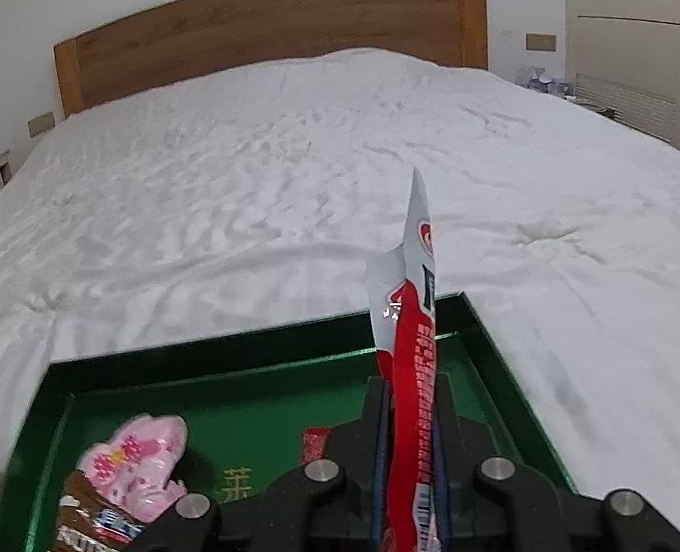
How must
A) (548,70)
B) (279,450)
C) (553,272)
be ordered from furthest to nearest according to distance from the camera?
(548,70) → (553,272) → (279,450)

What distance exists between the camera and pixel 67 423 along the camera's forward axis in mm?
243

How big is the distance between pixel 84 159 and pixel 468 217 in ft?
3.554

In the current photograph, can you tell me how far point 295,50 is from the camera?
1478mm

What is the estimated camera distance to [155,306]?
328 mm

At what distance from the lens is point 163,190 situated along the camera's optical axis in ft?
1.982

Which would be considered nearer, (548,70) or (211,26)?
(211,26)

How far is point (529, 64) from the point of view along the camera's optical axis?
5.345 ft

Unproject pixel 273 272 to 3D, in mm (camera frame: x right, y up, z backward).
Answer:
(-55, 3, -347)

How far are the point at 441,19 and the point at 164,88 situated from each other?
109.9cm

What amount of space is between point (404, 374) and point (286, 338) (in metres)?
0.164

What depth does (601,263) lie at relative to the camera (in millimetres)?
299

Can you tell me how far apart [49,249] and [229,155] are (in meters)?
0.360

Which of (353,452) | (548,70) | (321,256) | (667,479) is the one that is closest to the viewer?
(353,452)

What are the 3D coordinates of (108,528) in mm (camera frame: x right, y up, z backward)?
(-116, -117, -152)

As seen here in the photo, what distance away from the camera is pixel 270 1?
137.6 centimetres

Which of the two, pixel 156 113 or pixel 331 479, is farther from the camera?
pixel 156 113

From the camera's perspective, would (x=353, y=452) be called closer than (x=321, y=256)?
Yes

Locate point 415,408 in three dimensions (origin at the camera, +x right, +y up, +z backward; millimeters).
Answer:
(18, -32, -98)

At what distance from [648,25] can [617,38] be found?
196mm

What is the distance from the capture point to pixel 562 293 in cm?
27.4

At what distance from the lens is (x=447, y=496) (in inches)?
2.85

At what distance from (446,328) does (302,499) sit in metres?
0.209
